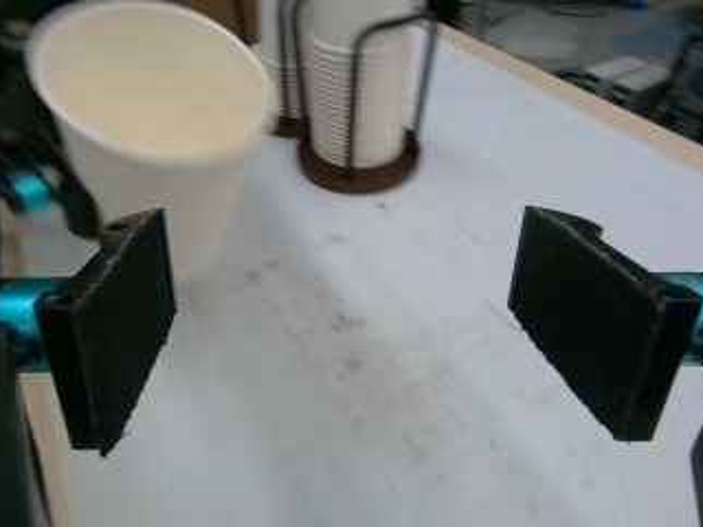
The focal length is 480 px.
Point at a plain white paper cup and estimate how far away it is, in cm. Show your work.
Pixel: (152, 84)
Opposite edges: (77, 174), (258, 61)
Apparent span = √((258 − 77)² + (174 − 61)²) = 213 px
Real span ≈ 7.6 cm
Distance = focal length × real span ÷ apparent span = 480 × 7.6 ÷ 213 = 17.1 cm
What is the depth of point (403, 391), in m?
0.264
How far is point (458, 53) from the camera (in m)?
0.561
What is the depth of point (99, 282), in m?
0.078
